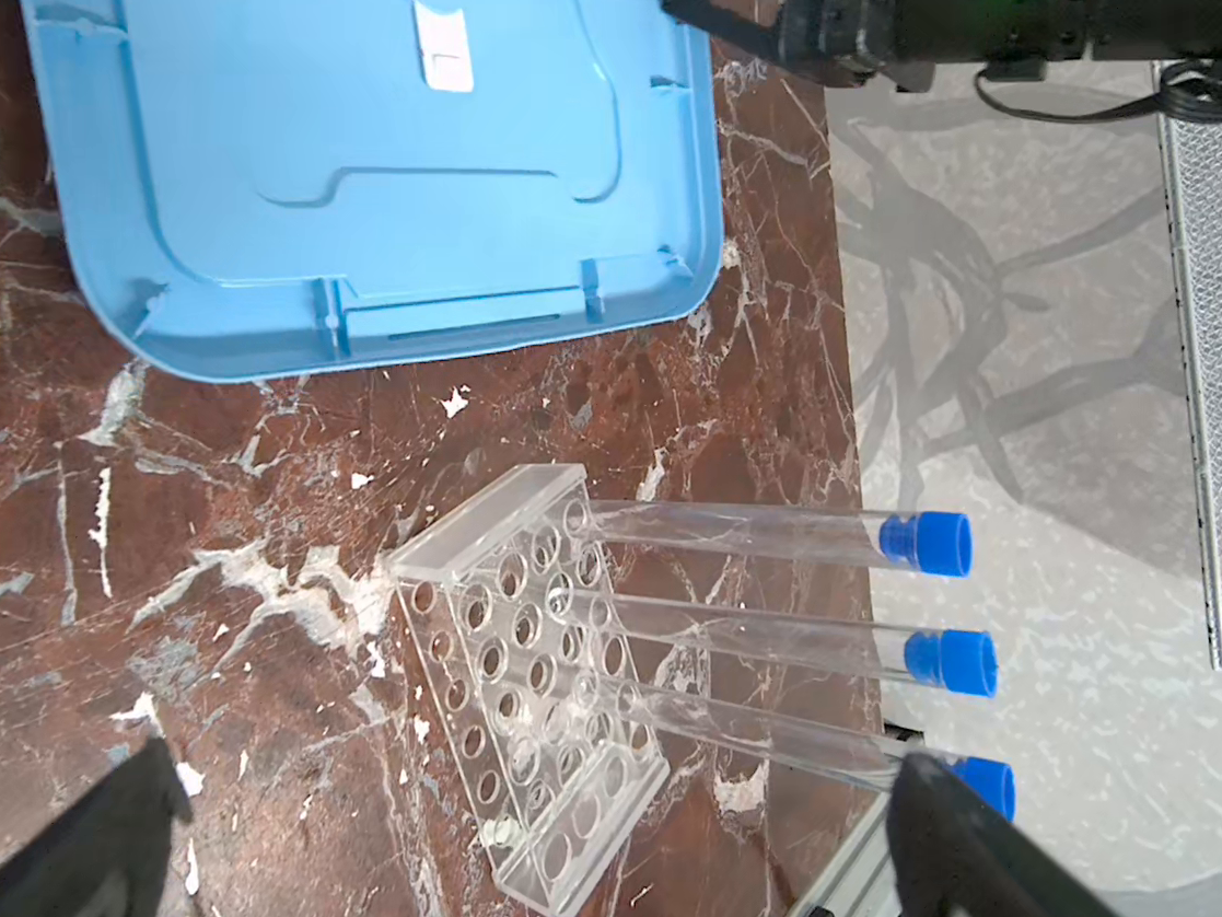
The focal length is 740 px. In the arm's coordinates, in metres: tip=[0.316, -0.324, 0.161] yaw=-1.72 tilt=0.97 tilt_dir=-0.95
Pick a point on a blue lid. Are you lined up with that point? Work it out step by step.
Blue lid: at (373, 82)
Going straight down, the gripper lands at: (111, 643)
Offset right in the image ≈ 0.066 m
Offset up in the image ≈ 0.170 m
Image right, in the arm's axes = (cos(yaw), sin(yaw)) = (cos(-1.72), sin(-1.72)) = (-0.149, -0.989)
Image up, in the arm's axes = (-sin(yaw), cos(yaw)) = (0.989, -0.149)
Move = offset right * image right + offset up * image up = 0.066 * (-0.149, -0.989) + 0.170 * (0.989, -0.149) = (0.158, -0.091) m
Goal = tip + move = (0.316, -0.324) + (0.158, -0.091) = (0.474, -0.415) m
Length of the move = sqrt(0.158^2 + (-0.091)^2) = 0.182 m
Lined up (within 0.02 m)? 0.182 >= 0.02, so no
